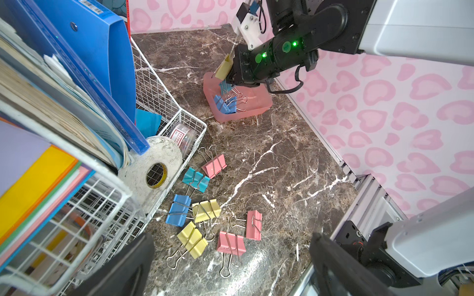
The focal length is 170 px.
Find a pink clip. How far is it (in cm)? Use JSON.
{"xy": [227, 238], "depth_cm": 31.6}
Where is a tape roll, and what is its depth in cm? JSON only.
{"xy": [163, 154], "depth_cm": 28.2}
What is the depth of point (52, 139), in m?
0.084
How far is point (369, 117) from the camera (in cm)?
51.5
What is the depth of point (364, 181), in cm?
55.6
